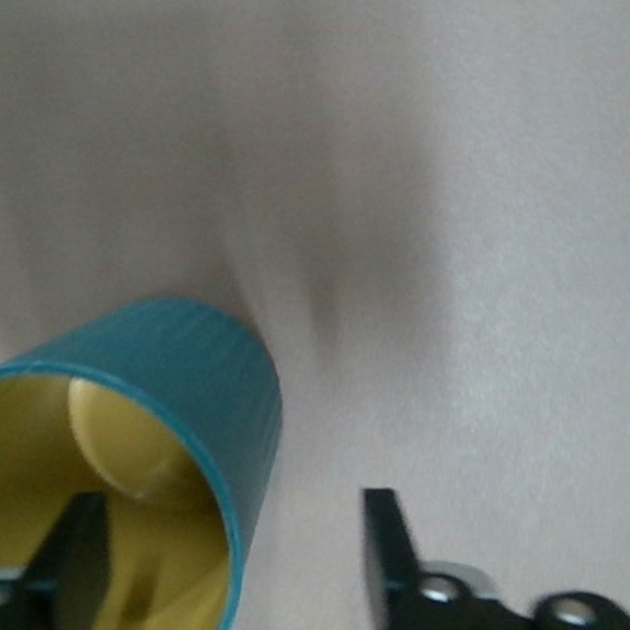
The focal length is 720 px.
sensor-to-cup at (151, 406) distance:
13.2 cm.
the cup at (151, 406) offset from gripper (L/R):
1.3 cm to the left.
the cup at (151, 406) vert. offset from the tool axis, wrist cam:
3.7 cm up.
